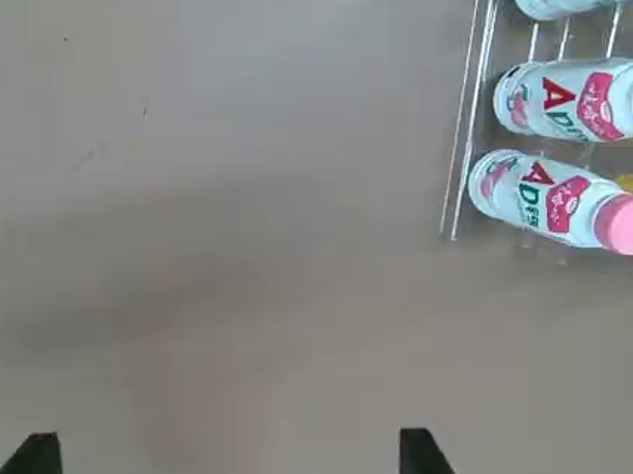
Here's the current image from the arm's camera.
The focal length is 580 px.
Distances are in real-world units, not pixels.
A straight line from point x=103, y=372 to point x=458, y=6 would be 53.3 cm long.
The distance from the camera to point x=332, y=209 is 60.6 cm.
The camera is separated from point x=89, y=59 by 54.2 cm.
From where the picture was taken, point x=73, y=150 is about 56.0 cm away.
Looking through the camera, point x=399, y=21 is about 57.0 cm away.
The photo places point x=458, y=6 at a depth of 57.4 cm.
